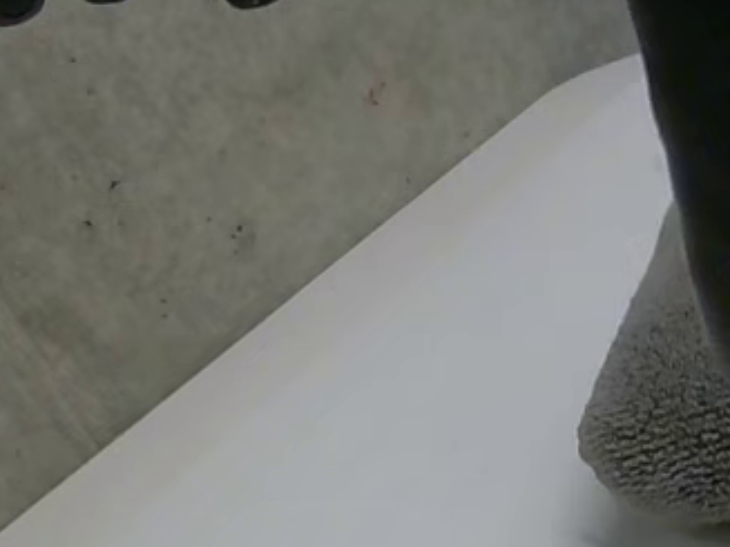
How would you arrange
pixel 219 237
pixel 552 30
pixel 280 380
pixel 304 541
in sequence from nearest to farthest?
pixel 304 541 → pixel 280 380 → pixel 219 237 → pixel 552 30

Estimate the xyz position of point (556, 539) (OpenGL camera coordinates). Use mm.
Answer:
(66, -92, -313)

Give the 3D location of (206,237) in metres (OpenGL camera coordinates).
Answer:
(-0.137, 0.031, -0.743)

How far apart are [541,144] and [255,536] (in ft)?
1.682

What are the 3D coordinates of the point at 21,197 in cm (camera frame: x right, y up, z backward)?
(-26.6, 5.9, -65.3)

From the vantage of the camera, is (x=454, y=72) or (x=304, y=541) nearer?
(x=304, y=541)

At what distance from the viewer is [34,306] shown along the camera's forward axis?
652mm

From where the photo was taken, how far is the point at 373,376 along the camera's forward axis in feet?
1.726

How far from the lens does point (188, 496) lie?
1.636 ft

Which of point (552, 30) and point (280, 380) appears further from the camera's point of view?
point (552, 30)

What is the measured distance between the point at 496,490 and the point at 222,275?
0.437 meters

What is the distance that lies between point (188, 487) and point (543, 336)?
0.221 meters

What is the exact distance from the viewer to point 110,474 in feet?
1.990

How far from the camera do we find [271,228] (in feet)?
2.563

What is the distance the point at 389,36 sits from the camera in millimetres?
881

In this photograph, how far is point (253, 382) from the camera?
62.3 cm

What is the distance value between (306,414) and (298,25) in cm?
43.3

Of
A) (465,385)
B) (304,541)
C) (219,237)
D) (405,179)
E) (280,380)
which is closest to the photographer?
(304,541)

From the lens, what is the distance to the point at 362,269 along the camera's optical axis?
2.440 ft

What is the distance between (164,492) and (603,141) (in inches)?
17.39

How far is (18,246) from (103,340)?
9.9 cm

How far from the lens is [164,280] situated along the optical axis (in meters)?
0.716

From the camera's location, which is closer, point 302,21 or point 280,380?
point 280,380
